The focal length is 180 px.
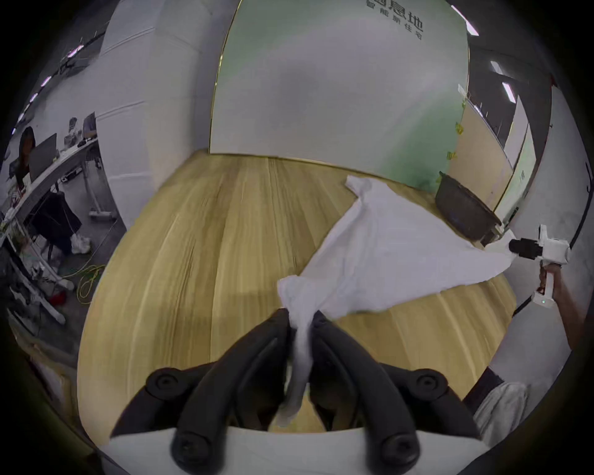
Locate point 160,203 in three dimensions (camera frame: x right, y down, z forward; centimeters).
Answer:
(-27.7, -7.1, 28.1)

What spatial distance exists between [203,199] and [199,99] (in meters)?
0.371

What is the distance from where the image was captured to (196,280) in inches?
7.57

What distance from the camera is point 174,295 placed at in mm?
170

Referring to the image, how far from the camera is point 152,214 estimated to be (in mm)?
255

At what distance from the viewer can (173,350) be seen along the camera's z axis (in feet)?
0.415

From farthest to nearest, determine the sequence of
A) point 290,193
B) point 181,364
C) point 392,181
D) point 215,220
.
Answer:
point 392,181
point 290,193
point 215,220
point 181,364

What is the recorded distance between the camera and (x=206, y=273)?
20.3 centimetres

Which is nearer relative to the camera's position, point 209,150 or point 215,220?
point 215,220

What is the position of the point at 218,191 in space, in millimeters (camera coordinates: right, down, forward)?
(-165, -98, 339)

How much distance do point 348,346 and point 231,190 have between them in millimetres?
360

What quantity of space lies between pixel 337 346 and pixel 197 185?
405 mm

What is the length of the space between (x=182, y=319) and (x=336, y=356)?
0.569ft

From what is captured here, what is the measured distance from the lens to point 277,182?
40.3 centimetres

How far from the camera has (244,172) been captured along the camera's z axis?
0.418 metres

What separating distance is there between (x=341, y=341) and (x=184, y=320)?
0.561 ft

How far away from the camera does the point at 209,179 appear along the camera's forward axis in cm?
36.9

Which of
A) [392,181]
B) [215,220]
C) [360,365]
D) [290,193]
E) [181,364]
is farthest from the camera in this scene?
[392,181]

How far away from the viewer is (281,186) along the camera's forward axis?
1.301ft

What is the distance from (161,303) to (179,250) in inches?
3.31

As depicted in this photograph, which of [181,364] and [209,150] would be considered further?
[209,150]

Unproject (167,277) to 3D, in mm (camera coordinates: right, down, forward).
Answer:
(-166, 51, 183)

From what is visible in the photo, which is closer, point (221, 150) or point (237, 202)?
point (237, 202)
